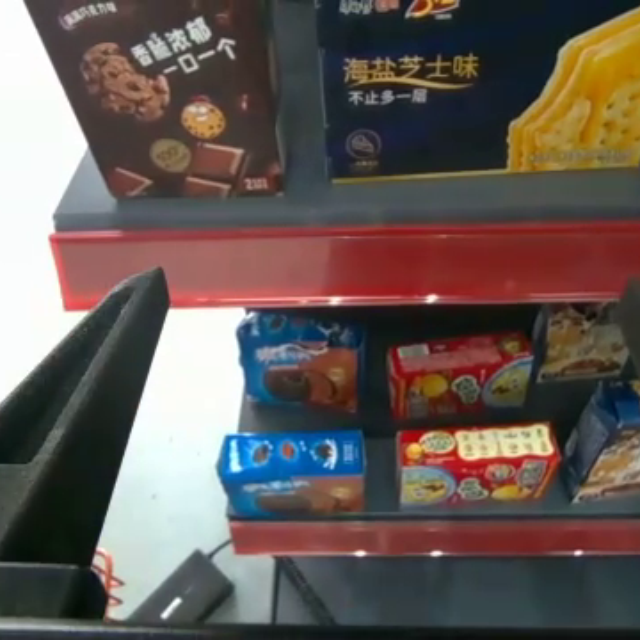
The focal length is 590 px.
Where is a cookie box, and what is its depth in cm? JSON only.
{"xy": [288, 472], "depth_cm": 52.7}
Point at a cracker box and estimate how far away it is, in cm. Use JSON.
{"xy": [486, 463], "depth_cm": 52.9}
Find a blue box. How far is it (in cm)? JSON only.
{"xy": [617, 456], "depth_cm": 51.7}
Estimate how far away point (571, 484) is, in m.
0.573
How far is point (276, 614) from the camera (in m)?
0.903
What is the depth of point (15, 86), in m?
2.114
